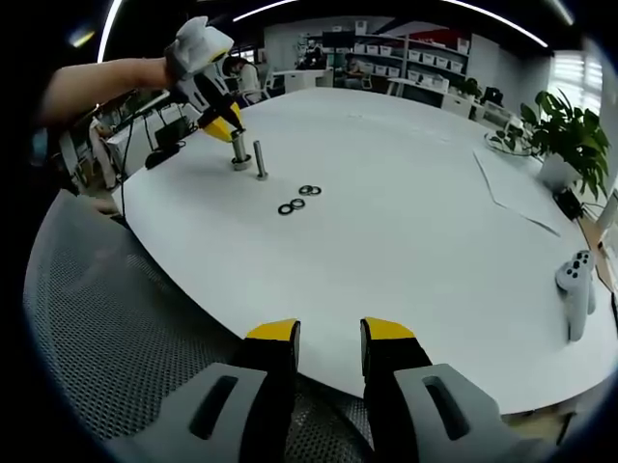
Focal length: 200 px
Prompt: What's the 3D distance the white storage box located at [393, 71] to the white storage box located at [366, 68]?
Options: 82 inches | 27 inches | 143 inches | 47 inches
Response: 27 inches

